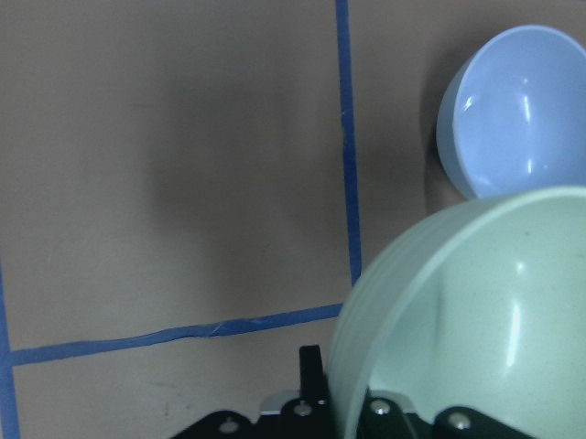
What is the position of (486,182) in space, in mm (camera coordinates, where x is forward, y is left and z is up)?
(337, -151, 31)

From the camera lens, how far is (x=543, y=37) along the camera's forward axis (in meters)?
0.30

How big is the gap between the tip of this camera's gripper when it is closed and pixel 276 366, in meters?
0.16

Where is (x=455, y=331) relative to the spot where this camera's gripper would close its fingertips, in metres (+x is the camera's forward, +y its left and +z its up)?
(0.035, -0.061, 0.007)

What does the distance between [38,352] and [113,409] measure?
0.06 m

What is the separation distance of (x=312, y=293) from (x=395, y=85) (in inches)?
6.66

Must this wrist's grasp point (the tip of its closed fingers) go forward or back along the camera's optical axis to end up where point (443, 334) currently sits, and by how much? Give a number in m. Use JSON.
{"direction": "forward", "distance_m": 0.033}

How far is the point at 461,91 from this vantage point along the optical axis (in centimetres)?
27.6

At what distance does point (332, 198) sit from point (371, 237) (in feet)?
0.14

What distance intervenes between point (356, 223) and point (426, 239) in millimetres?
182

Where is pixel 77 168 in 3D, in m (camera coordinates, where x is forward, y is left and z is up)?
(0.270, 0.139, 0.033)

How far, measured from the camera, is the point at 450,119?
28.1 centimetres

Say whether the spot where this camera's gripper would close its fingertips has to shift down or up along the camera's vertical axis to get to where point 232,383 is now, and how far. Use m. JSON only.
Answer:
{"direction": "down", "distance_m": 0.059}

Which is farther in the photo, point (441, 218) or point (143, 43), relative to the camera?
point (143, 43)

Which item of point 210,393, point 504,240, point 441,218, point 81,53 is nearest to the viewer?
point 441,218

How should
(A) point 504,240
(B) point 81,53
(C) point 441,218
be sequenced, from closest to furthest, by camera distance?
(C) point 441,218, (A) point 504,240, (B) point 81,53

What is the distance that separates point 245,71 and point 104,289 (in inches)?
6.88

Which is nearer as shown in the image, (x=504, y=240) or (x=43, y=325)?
(x=504, y=240)

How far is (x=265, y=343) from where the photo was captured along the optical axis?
1.011 ft

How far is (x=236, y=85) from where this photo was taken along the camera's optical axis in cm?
29.3

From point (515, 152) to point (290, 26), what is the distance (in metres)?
0.20

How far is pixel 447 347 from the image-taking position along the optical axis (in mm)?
194

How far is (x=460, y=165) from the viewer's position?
0.926 feet

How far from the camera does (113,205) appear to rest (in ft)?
0.91

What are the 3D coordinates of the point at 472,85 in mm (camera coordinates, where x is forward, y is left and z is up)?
(318, -132, 102)

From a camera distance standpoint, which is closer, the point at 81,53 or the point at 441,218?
the point at 441,218

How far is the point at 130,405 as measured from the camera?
28.7cm
